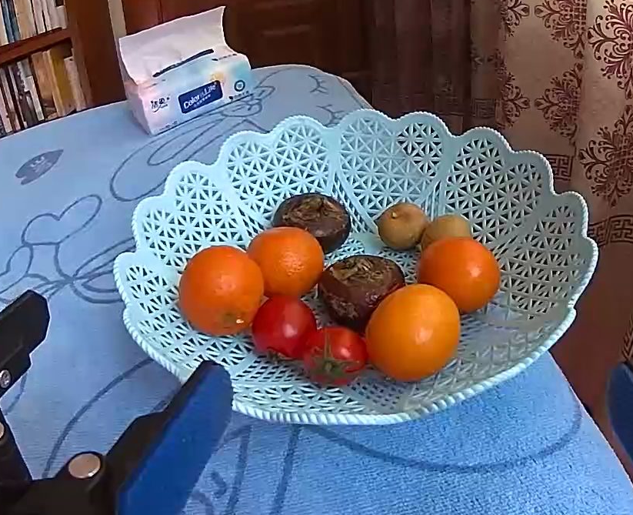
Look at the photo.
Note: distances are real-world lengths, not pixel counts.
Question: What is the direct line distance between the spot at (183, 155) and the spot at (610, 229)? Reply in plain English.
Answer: Estimated: 55.6 cm.

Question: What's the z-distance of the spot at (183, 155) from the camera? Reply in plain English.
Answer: About 39.7 cm from the camera.

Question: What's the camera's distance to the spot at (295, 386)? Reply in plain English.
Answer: Looks like 19.3 cm.

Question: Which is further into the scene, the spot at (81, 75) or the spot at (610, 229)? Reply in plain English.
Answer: It would be the spot at (81, 75).

